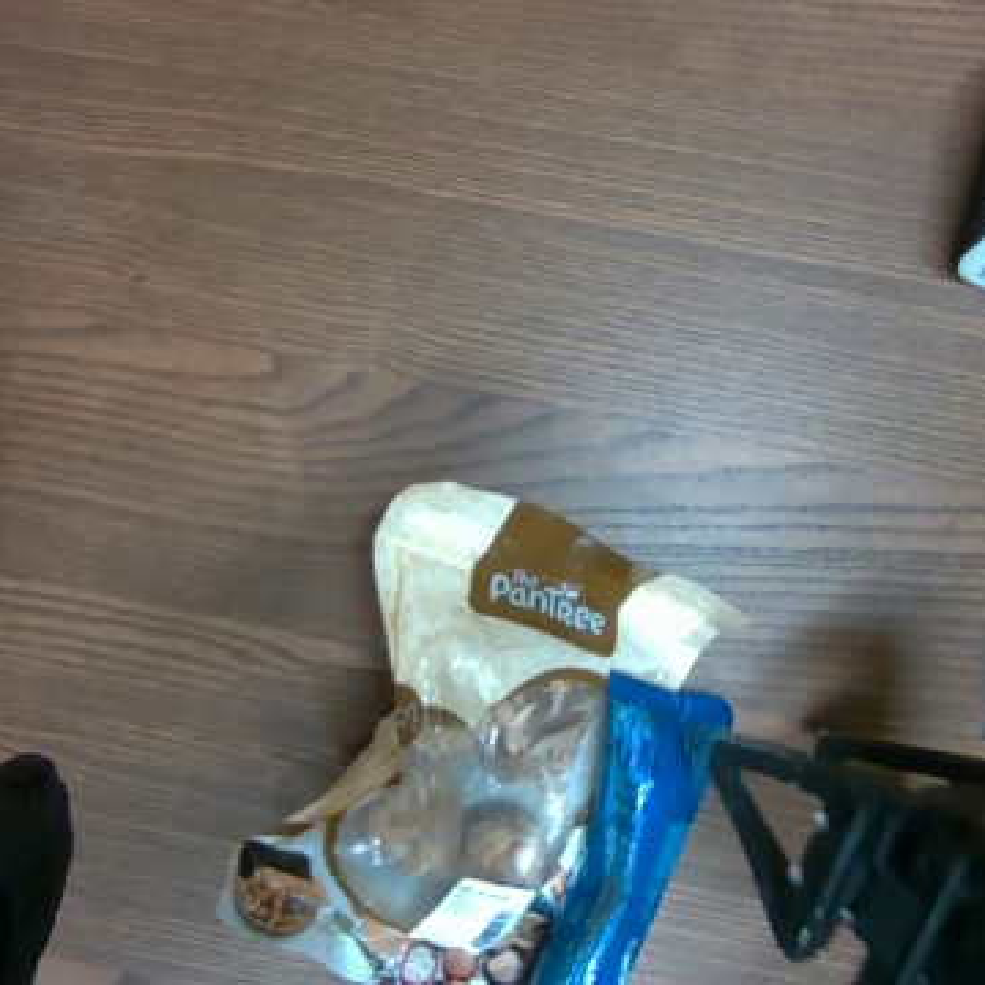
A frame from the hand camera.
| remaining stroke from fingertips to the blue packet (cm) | 22.5 |
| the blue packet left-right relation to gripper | right |
